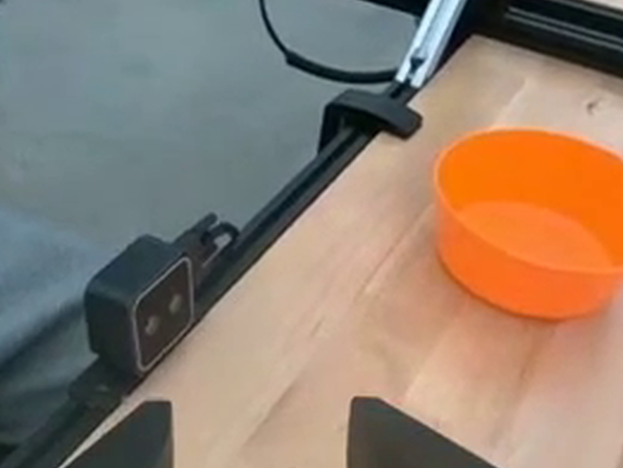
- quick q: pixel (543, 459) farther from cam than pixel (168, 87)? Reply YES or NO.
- NO
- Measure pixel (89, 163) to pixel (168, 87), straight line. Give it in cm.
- about 41.0 cm
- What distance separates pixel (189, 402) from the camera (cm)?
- about 34.6 cm
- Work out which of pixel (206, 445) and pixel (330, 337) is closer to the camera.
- pixel (206, 445)
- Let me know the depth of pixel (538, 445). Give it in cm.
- about 35.5 cm
